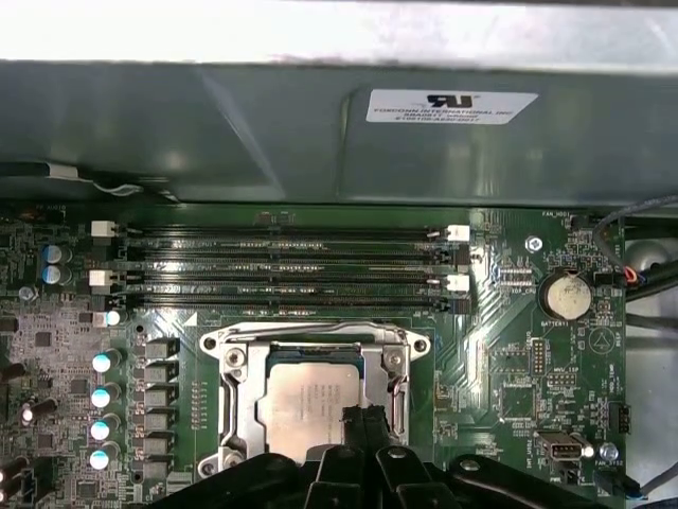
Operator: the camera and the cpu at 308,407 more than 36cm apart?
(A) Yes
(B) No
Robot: B
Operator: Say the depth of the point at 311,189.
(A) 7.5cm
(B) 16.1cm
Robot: B
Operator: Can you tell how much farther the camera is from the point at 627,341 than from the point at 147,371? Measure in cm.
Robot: 2.8cm
